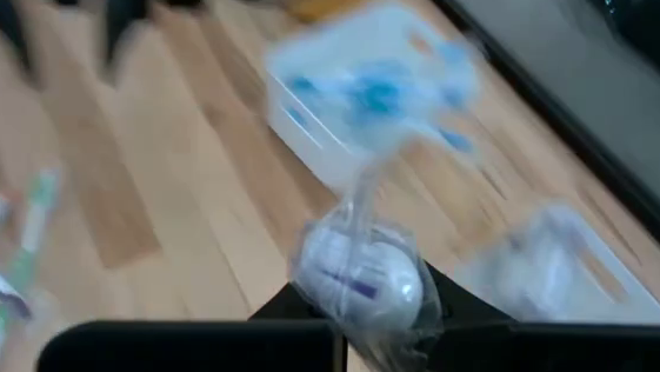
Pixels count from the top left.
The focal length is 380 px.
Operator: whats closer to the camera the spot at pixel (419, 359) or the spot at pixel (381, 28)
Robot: The spot at pixel (419, 359).
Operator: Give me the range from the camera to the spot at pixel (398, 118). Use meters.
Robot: 0.383 meters.
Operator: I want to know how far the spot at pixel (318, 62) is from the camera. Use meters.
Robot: 0.401 meters.
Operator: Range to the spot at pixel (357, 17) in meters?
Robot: 0.408 meters.
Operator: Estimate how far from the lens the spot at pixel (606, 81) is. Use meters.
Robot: 2.220 meters.
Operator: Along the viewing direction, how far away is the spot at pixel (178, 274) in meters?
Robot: 0.316 meters.
